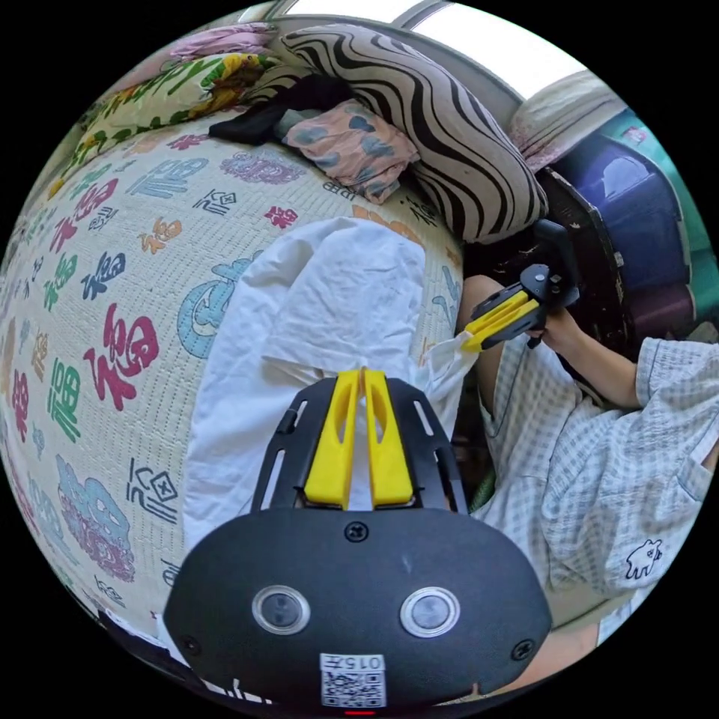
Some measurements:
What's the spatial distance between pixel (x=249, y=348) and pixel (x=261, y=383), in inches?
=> 1.6 inches
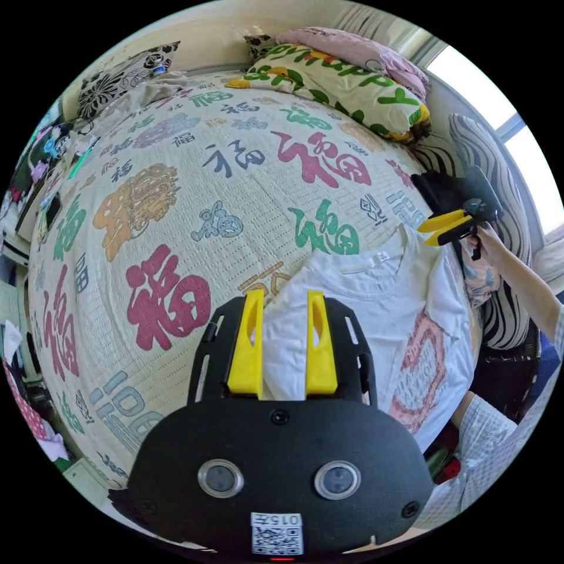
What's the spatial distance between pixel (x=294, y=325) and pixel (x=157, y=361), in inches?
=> 7.1 inches
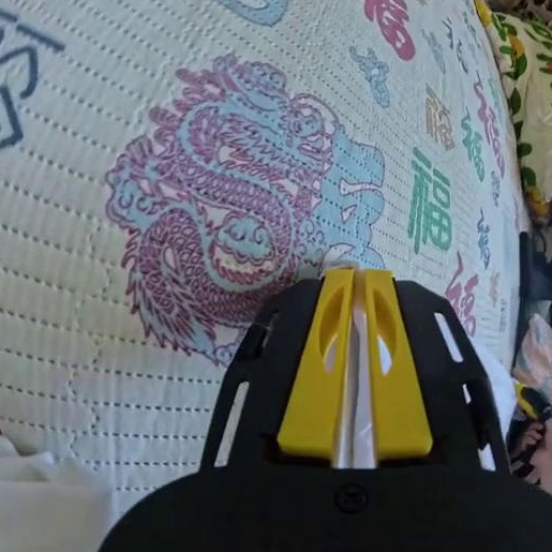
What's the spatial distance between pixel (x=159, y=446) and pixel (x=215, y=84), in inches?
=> 6.5 inches
